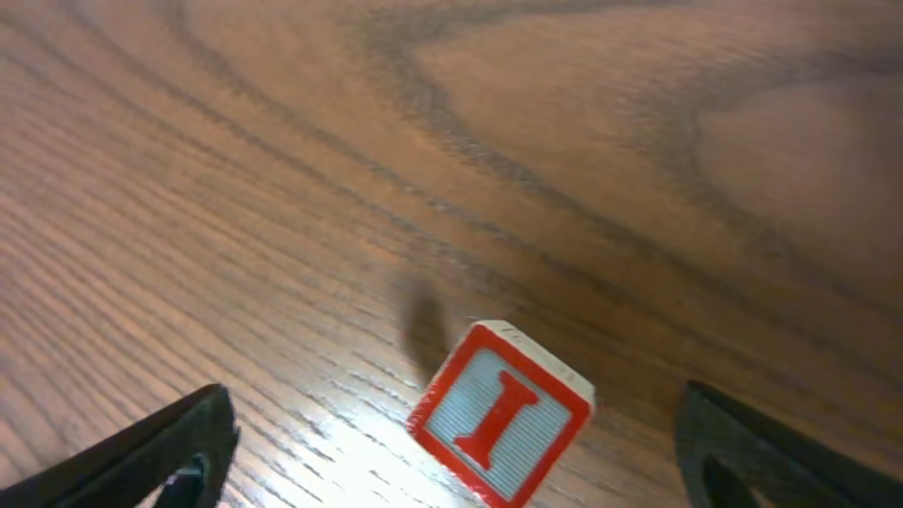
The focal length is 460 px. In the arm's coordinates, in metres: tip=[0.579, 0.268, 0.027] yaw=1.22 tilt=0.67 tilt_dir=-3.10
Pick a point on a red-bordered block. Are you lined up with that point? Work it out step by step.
Red-bordered block: pixel (502, 411)
Where the gripper would land, going straight down: (446, 420)
Gap right in the picture ≈ 0.012 m
Gap up in the picture ≈ 0.002 m
Picture right, in the arm's axes = (cos(yaw), sin(yaw)) = (cos(1.22), sin(1.22)) = (0.344, 0.939)
Picture up, in the arm's axes = (-sin(yaw), cos(yaw)) = (-0.939, 0.344)
Move = gap right × picture right + gap up × picture up = 0.012 × (0.344, 0.939) + 0.002 × (-0.939, 0.344) = (0.002, 0.012) m
New position = tip + move = (0.579, 0.268) + (0.002, 0.012) = (0.581, 0.280) m
Length of the move = √(0.002² + 0.012²) = 0.012 m
Lined up (within 0.02 m)? 0.012 < 0.02, so yes
